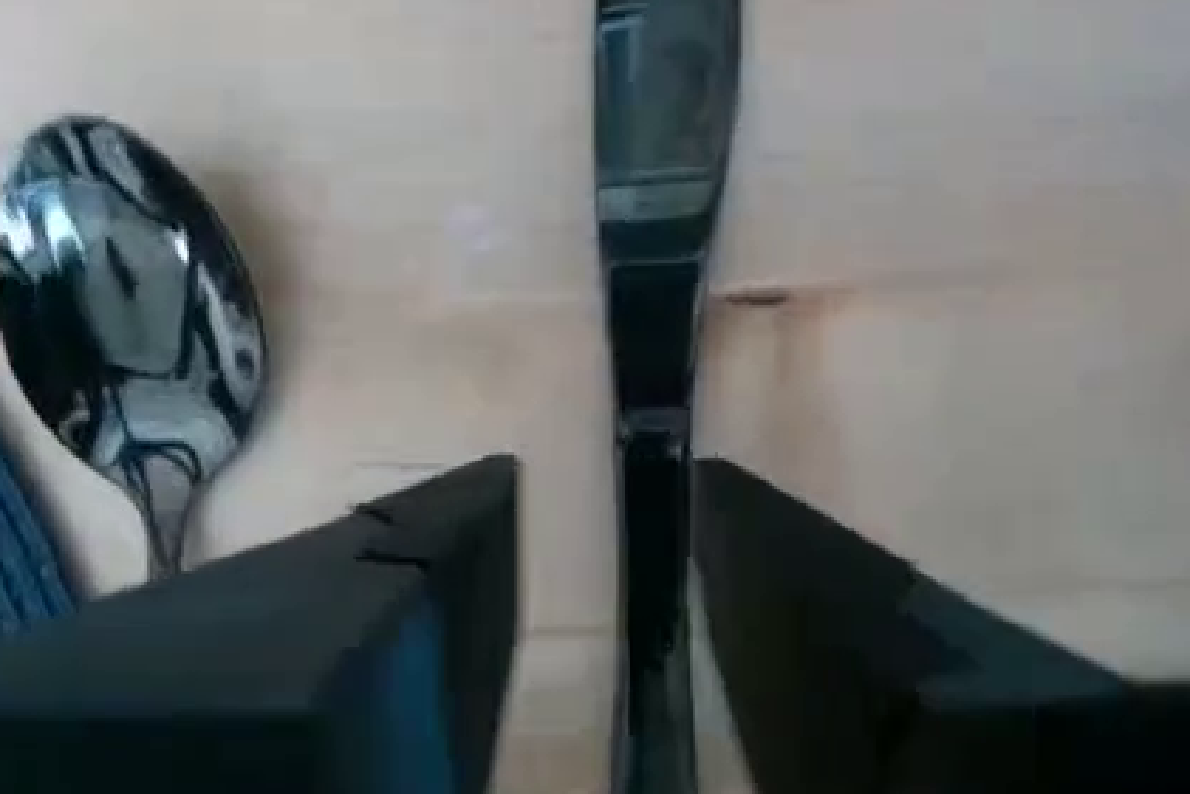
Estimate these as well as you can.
- the spoon real width: 5.0 cm
- the knife depth from viewpoint: 12.2 cm
- the spoon at (131, 343)–the knife at (662, 173) distance: 7.6 cm
